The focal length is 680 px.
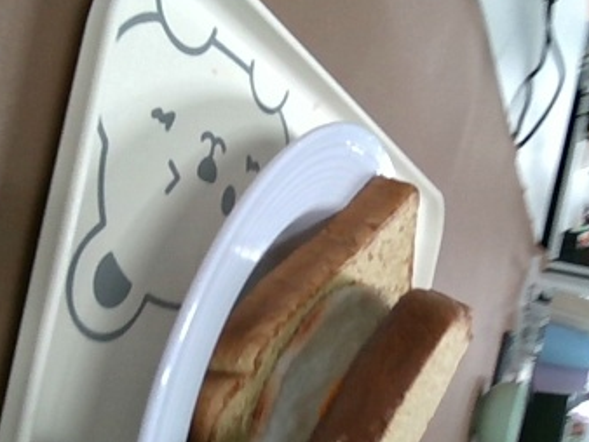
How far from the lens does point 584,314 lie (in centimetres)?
122.0

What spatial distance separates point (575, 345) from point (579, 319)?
0.163 feet

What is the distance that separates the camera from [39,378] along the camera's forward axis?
17.1 cm

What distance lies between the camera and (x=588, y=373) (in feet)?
3.920

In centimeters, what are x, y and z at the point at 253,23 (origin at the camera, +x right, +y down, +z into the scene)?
(-1.3, -6.4, 23.1)

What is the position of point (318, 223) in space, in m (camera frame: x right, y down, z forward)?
(0.009, 0.002, 0.263)

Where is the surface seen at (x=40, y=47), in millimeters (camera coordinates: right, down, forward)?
(-58, -40, 165)

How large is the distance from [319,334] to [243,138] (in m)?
0.076

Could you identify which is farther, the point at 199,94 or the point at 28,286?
the point at 199,94

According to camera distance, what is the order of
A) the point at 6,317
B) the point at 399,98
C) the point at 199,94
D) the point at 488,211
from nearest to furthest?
the point at 6,317 → the point at 199,94 → the point at 399,98 → the point at 488,211

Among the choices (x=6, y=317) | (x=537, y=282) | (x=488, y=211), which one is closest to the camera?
(x=6, y=317)

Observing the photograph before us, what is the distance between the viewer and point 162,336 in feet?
0.732

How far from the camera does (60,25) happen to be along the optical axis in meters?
0.169

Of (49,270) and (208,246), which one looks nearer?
(49,270)

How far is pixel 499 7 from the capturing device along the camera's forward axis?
0.630 m

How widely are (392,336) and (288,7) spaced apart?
0.454ft

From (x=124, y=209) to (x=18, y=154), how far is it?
0.128ft

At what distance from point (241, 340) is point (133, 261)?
0.142 feet

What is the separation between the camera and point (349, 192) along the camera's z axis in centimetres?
26.3

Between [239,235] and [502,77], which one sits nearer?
[239,235]

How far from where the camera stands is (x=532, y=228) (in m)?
1.227

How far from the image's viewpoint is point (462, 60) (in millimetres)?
528
